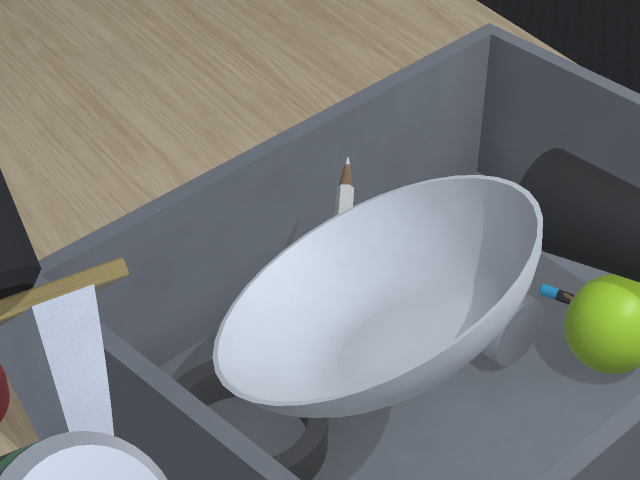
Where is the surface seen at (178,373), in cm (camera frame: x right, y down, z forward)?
(-8.8, 8.3, 85.1)

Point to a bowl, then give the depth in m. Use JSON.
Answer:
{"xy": [382, 298], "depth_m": 0.774}

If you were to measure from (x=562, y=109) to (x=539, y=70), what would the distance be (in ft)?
0.10

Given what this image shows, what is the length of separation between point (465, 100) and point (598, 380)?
23.0 cm

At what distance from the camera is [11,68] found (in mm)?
1136

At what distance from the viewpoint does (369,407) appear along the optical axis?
65.1 centimetres

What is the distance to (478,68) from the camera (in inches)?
37.82

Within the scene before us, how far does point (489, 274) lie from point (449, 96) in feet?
0.80

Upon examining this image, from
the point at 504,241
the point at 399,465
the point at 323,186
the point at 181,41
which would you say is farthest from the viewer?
the point at 181,41

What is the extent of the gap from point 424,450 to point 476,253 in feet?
0.42

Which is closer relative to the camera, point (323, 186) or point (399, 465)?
point (399, 465)

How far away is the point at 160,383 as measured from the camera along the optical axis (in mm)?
678

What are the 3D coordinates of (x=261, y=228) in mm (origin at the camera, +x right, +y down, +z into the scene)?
(-37, -7, 865)

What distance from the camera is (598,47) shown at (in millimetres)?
2867

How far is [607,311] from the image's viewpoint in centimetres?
81.8

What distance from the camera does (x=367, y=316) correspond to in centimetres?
76.6

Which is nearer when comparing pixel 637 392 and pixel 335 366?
pixel 335 366

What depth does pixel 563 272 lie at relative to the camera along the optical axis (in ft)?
3.06
